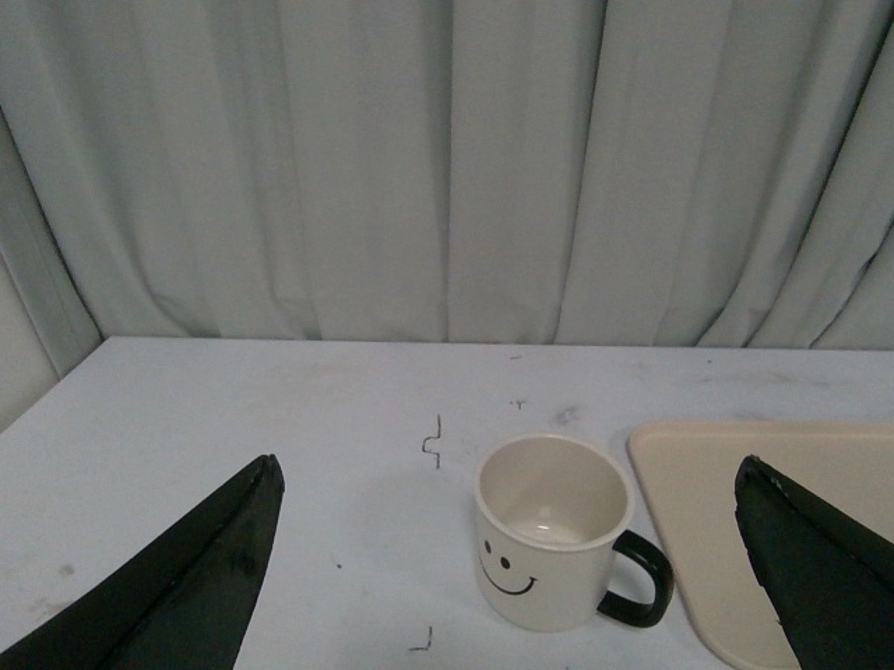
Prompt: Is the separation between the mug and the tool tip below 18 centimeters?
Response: no

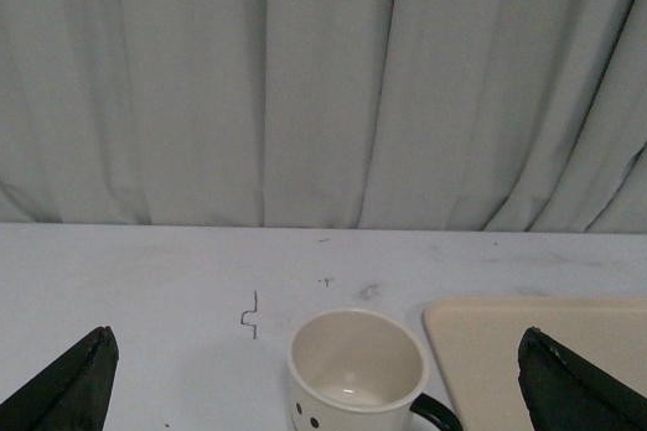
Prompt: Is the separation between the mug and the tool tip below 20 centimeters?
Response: no

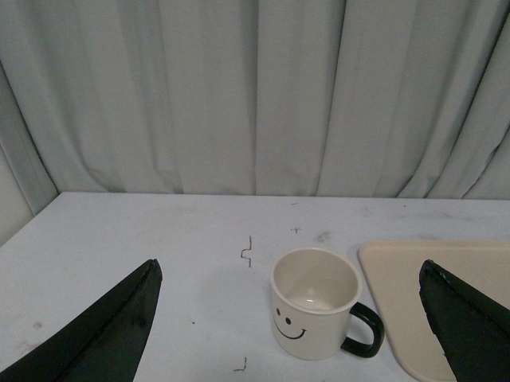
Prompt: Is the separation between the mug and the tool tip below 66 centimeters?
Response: yes

